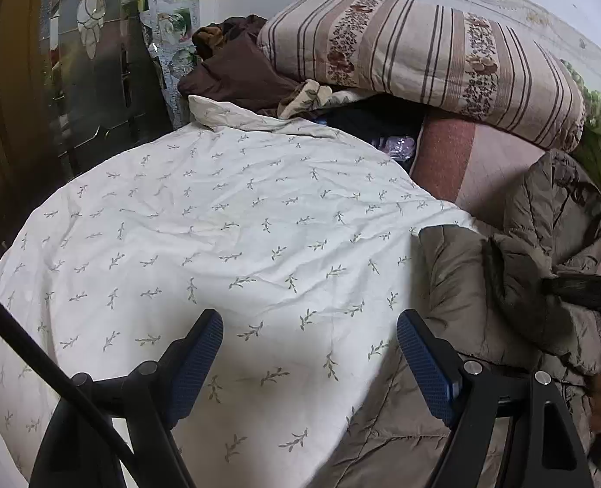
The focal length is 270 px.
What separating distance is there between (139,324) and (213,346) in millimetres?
176

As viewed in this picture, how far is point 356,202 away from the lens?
0.405 m

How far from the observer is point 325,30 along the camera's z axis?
42.4 centimetres

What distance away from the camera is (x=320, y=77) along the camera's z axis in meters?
0.512

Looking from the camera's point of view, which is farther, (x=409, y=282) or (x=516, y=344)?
(x=409, y=282)

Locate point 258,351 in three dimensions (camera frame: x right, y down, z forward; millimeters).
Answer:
(-37, 96, 223)

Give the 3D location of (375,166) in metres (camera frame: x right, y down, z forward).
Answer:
(0.147, -0.152, 0.493)

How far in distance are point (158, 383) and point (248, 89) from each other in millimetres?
576

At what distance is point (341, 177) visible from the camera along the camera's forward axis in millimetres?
446

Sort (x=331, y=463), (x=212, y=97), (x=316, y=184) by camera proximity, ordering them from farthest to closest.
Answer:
(x=212, y=97)
(x=316, y=184)
(x=331, y=463)

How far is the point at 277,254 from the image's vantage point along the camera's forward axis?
316 millimetres

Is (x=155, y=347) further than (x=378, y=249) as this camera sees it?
No

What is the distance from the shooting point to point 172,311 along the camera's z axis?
24.0 cm

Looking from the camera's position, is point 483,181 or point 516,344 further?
point 483,181

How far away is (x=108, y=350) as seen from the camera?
0.192 metres

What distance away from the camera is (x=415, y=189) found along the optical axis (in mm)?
490

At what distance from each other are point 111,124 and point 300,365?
2.984 ft

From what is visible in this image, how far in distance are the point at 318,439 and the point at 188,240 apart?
26.6cm

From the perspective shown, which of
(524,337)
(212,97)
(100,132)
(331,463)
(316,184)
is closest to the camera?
(331,463)

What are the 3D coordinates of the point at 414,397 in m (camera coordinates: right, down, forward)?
(0.090, 0.124, 0.176)

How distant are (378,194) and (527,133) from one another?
1.243ft

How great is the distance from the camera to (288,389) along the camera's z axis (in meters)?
0.200

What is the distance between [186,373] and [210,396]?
14.0 centimetres
